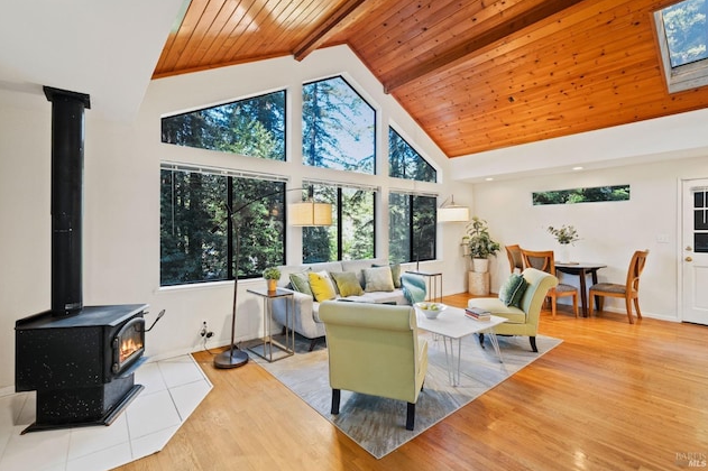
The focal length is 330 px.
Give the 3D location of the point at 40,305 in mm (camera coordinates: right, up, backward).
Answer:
(-2684, -601, -2867)

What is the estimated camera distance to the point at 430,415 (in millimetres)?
2394

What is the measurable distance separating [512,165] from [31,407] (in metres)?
6.63

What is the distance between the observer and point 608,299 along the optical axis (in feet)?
17.3

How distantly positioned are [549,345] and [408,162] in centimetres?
378

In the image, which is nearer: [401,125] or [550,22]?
[550,22]

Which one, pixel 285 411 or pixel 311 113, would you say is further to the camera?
pixel 311 113

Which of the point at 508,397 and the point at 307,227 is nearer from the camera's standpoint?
the point at 508,397

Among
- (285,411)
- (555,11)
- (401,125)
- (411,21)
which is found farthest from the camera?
(401,125)

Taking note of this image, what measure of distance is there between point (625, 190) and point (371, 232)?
4.03 metres

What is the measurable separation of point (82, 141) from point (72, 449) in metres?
2.04

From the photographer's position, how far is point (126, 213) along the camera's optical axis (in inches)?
130

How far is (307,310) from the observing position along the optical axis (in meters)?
3.65

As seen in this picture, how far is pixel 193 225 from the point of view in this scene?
379 centimetres

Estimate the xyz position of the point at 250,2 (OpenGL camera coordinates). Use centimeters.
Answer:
(-89, 202, -287)

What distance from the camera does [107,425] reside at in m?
2.28

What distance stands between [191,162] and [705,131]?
607cm

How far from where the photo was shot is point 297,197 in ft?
14.8

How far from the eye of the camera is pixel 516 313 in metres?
3.56

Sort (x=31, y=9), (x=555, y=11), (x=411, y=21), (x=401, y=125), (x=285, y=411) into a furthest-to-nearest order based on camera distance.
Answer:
(x=401, y=125), (x=411, y=21), (x=555, y=11), (x=285, y=411), (x=31, y=9)

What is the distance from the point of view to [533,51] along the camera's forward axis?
13.6 ft

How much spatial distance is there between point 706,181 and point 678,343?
2349mm

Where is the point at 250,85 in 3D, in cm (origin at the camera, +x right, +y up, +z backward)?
(-129, 187, -414)
